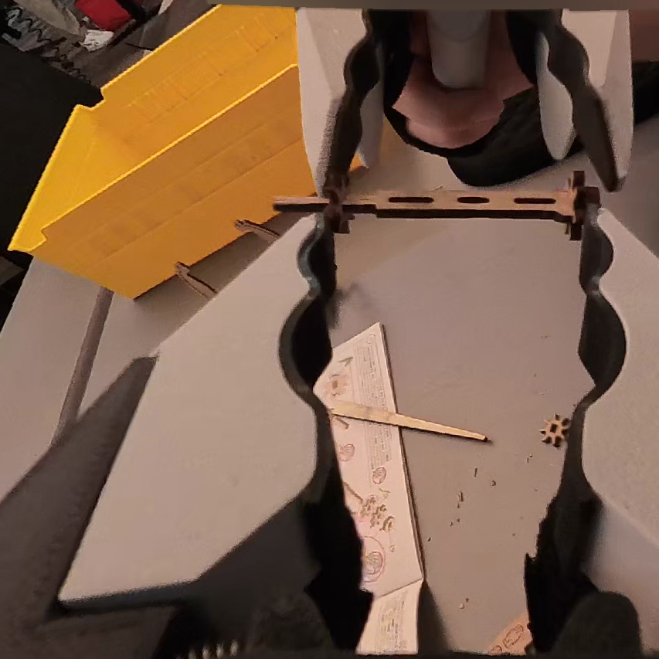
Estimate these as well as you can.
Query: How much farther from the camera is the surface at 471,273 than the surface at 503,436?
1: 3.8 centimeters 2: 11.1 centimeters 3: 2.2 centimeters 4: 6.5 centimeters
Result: 4
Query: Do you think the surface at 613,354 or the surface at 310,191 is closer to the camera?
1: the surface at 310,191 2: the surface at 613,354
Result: 2
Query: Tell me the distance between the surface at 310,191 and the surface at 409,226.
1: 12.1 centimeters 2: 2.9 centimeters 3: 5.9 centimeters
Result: 1
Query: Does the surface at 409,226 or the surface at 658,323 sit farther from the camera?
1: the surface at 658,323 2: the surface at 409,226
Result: 2
